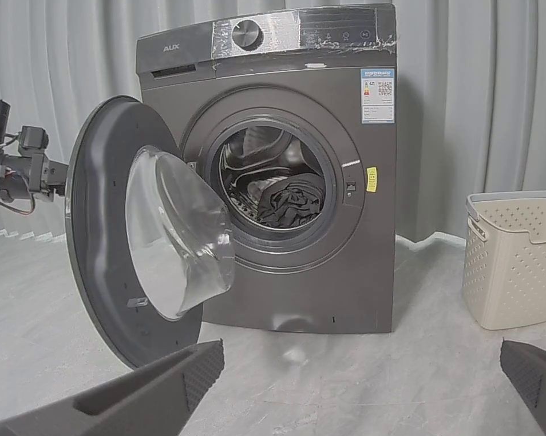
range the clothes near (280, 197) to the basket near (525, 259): 0.679 metres
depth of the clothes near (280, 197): 0.844 metres
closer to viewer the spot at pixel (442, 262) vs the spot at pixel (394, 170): the spot at pixel (394, 170)
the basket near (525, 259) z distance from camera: 0.566 metres
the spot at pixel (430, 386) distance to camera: 0.609 metres
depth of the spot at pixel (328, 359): 0.769 metres
